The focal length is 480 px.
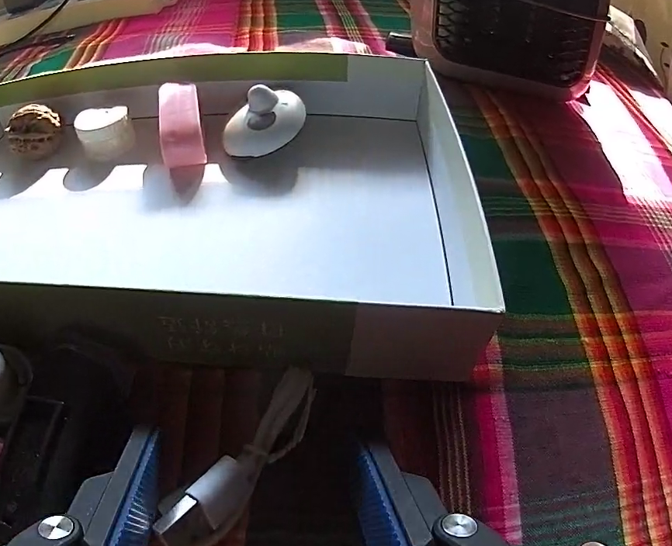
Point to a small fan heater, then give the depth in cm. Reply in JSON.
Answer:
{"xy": [511, 4], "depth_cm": 22.1}

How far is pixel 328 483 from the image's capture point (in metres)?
0.119

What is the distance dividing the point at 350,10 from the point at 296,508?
1.253ft

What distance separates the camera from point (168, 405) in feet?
0.425

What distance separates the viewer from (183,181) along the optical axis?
19.4cm

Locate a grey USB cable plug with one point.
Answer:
[193, 512]

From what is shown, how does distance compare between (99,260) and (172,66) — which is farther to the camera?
(172,66)

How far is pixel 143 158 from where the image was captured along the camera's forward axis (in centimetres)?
20.5

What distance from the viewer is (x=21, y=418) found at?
0.100 meters

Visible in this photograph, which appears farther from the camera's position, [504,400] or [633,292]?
[633,292]

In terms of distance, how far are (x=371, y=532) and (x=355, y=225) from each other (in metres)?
0.115

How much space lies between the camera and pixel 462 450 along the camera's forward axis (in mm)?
127

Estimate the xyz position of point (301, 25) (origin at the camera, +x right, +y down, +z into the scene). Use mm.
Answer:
(-19, -191, 334)

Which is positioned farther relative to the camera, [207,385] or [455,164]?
[455,164]

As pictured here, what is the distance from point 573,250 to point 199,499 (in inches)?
6.60

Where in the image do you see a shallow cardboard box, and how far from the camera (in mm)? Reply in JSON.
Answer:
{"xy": [100, 298], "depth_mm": 113}

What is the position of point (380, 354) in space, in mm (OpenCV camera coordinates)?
(12, 22, 128)

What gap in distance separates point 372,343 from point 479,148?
0.144 metres

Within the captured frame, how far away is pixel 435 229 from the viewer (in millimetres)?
180

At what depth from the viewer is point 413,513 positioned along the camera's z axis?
0.082 m

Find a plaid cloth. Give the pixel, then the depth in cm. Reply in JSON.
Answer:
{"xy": [643, 337], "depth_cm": 15.6}
